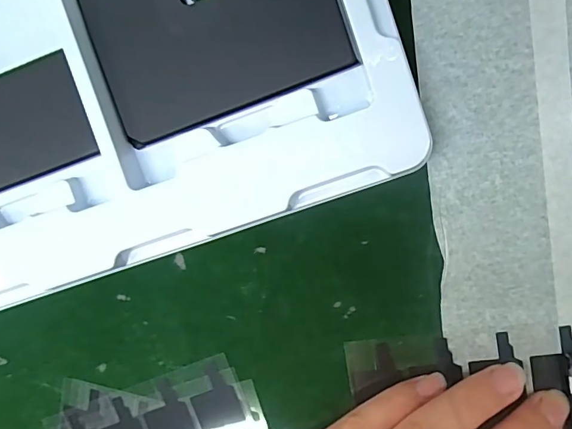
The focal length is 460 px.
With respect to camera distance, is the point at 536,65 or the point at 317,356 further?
the point at 317,356

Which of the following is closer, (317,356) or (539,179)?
(539,179)

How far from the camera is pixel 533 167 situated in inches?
6.04

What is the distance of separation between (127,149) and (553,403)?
17.9 centimetres

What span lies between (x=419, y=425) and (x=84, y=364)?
0.455ft

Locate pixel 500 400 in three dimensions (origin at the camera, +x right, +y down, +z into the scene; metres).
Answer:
(0.074, 0.064, 0.152)

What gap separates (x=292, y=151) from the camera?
15.9 centimetres

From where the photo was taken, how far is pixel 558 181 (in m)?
0.152

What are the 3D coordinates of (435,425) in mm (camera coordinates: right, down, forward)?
(49, 69, 147)

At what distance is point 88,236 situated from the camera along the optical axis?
0.180 m

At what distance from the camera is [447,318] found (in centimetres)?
16.5

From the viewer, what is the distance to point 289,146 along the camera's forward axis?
159mm

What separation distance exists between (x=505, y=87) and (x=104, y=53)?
0.146m

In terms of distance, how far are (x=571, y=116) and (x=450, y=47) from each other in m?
0.048

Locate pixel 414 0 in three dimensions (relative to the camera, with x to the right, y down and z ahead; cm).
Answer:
(4.5, -7.5, 15.7)

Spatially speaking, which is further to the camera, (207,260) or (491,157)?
(207,260)

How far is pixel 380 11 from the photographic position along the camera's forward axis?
150 millimetres

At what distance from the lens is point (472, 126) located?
0.515ft

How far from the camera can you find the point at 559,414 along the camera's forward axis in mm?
152

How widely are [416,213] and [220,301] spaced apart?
0.083 metres

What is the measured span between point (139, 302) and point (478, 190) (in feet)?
0.456
